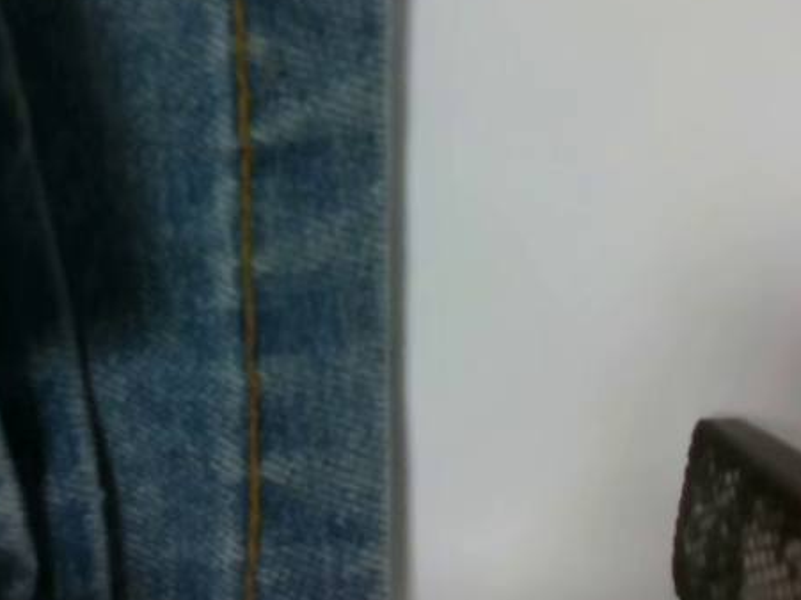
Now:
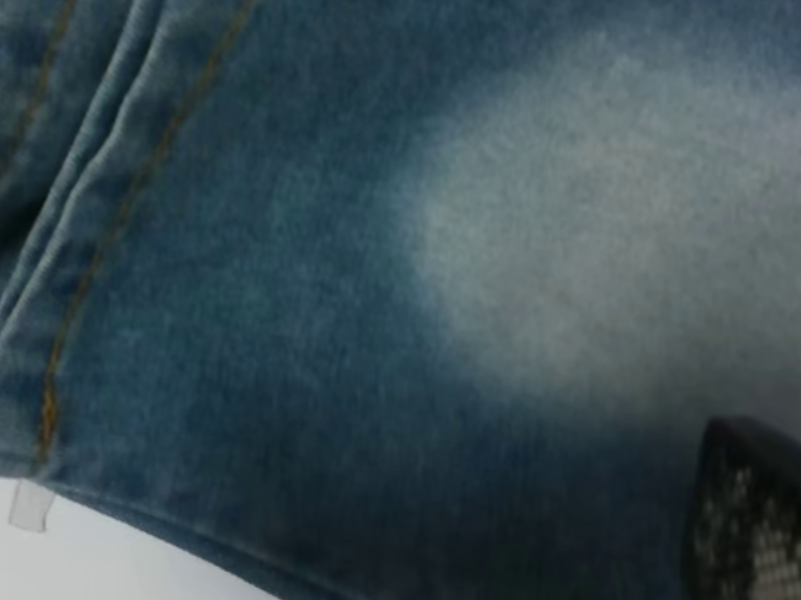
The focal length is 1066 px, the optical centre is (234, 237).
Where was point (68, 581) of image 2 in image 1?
out of view
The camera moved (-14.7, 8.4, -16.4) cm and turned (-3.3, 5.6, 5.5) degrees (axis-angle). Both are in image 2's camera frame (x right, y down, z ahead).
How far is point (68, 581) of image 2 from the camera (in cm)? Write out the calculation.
In image 1: out of view, so can't triangulate
Depth ~ 28.1 cm
